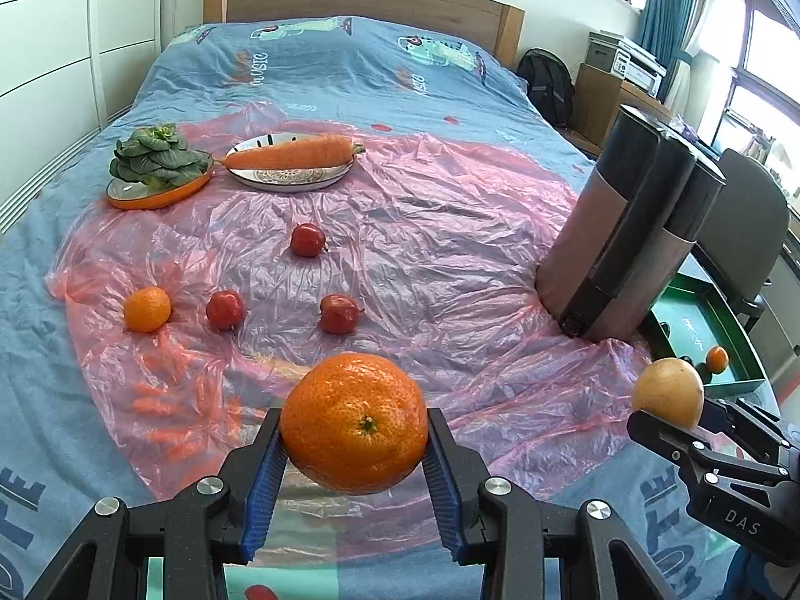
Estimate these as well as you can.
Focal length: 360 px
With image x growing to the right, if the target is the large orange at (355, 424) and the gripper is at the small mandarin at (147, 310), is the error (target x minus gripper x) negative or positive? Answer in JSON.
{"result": "positive"}

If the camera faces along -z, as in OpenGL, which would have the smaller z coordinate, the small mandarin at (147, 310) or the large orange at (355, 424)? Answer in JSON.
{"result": "the small mandarin"}

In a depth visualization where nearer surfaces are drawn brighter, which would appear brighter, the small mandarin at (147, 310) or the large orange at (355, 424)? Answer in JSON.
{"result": "the large orange"}

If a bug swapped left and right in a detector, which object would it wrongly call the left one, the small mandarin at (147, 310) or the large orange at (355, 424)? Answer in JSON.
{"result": "the large orange"}

